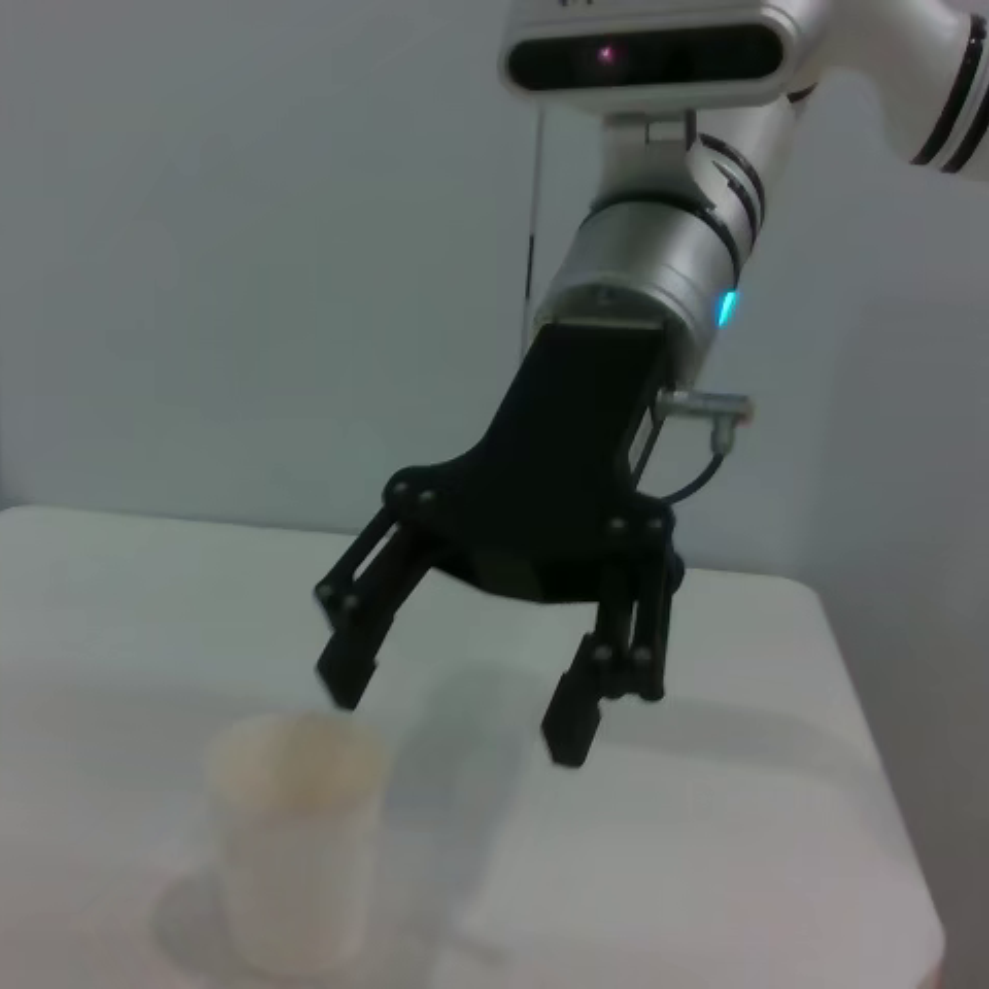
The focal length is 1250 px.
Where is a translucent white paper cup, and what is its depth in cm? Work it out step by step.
Pixel: (293, 835)
Endpoints: (217, 842), (373, 842)
Apparent size = 373 - 217 = 156 px
True size: about 5.8 cm
Distance = focal length * true size / apparent size = 1250 * 5.8 / 156 = 46.5 cm
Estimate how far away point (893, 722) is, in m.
0.90
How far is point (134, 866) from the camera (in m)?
0.54
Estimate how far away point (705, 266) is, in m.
0.47
